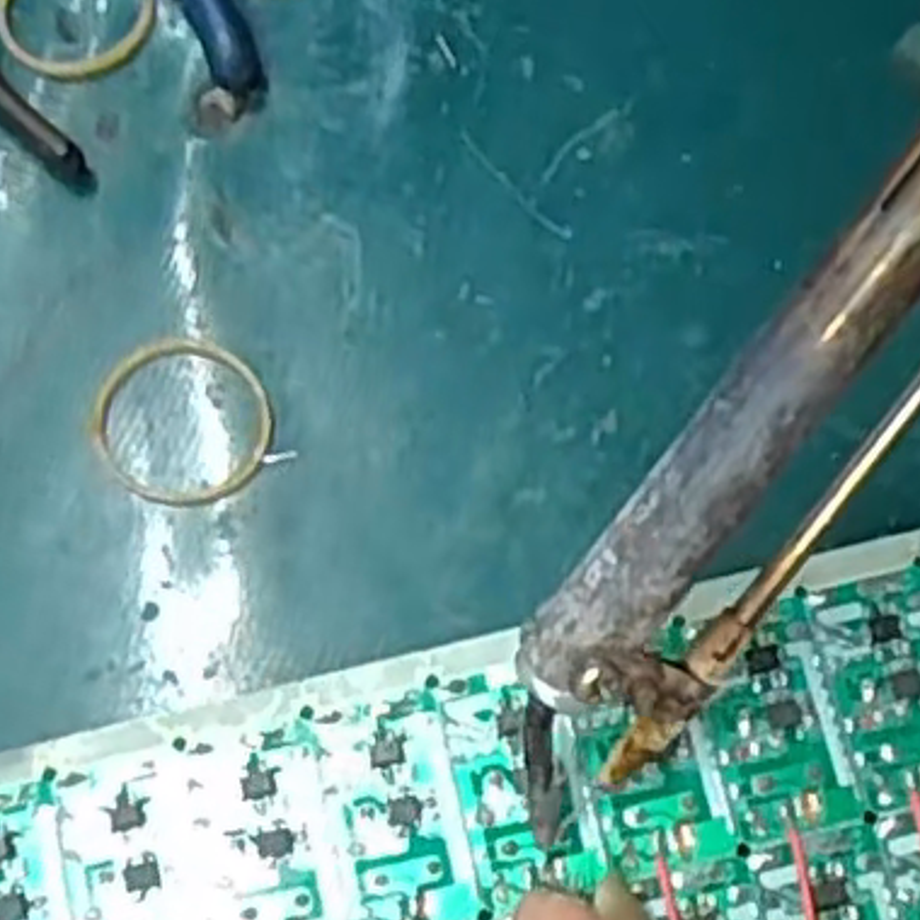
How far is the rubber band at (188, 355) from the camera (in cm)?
23.0
